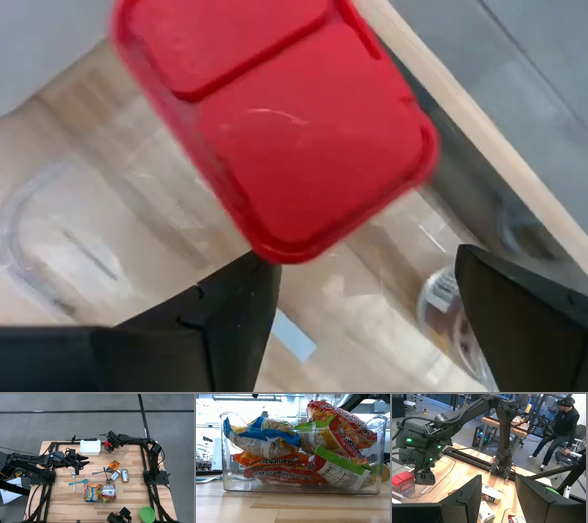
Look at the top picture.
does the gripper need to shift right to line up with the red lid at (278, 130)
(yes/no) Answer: no
